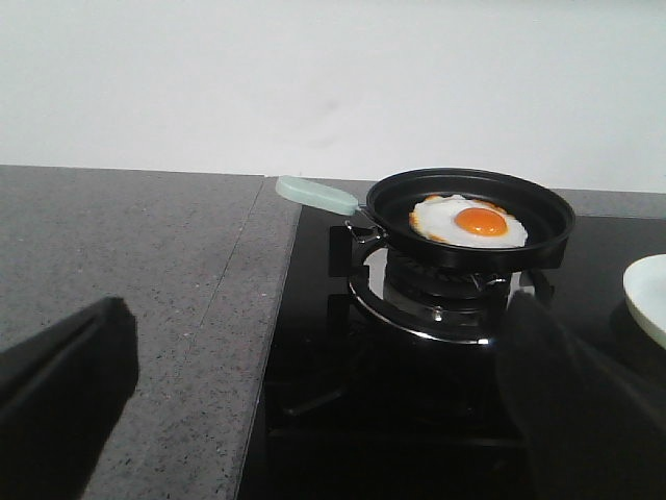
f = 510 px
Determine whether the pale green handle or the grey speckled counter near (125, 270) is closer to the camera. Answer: The closer one is the pale green handle.
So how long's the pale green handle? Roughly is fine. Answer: around 65 mm
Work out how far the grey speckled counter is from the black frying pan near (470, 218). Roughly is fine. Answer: approx 322 mm
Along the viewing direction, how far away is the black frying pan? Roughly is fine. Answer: Depth: 425 mm.
